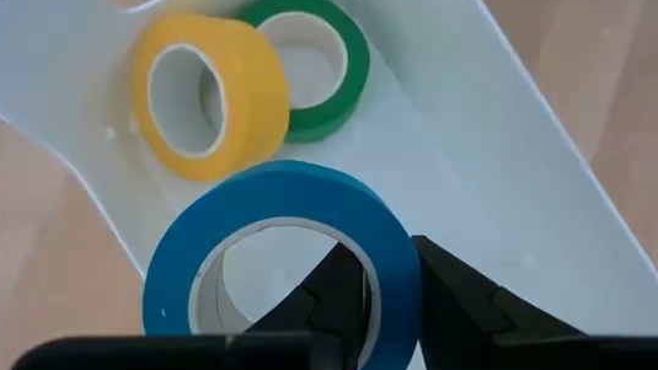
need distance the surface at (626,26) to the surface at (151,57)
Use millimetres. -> 236 millimetres
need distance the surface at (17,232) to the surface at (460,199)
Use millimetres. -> 202 millimetres
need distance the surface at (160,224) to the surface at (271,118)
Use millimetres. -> 76 millimetres
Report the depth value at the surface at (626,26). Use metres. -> 0.205 metres
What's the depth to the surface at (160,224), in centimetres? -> 17.8 centimetres
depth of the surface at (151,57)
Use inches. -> 5.7 inches
